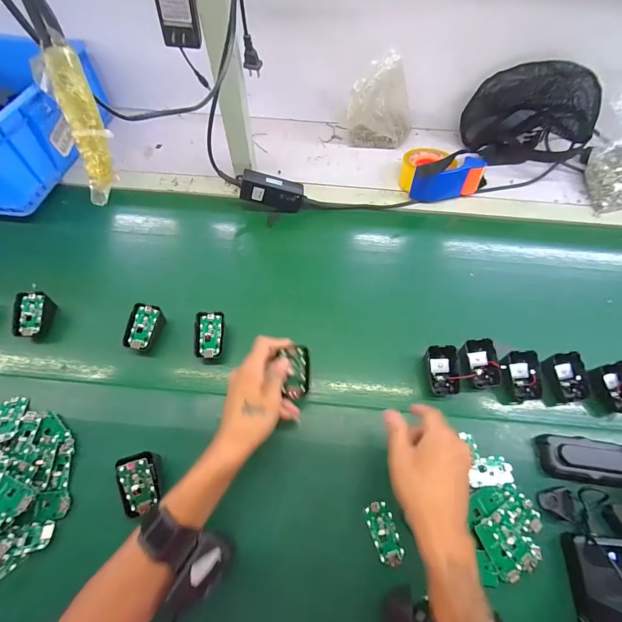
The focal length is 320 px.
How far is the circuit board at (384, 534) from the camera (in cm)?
38.5
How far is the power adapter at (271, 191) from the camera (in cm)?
60.7
